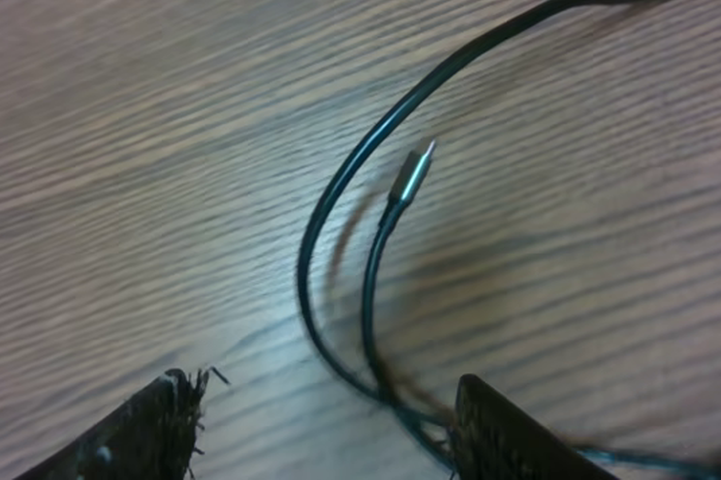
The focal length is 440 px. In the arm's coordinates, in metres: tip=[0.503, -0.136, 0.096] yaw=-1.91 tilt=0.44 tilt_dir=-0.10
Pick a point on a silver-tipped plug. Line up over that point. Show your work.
Silver-tipped plug: pixel (417, 165)
Going straight down, the gripper lands at: (356, 314)
Error right in the picture: about 0.026 m
Error up in the picture: about 0.065 m
Picture right, in the arm's axes = (cos(yaw), sin(yaw)) = (cos(-1.91), sin(-1.91)) = (-0.333, -0.943)
Picture up, in the arm's axes = (-sin(yaw), cos(yaw)) = (0.943, -0.333)
Move = error right * picture right + error up * picture up = 0.026 * (-0.333, -0.943) + 0.065 * (0.943, -0.333) = (0.053, -0.046) m
Target = tip + move = (0.503, -0.136) + (0.053, -0.046) = (0.556, -0.182) m
Length of the move = sqrt(0.053^2 + (-0.046)^2) = 0.070 m
Lined up to begin with (within 0.02 m)? 0.070 >= 0.02, so no
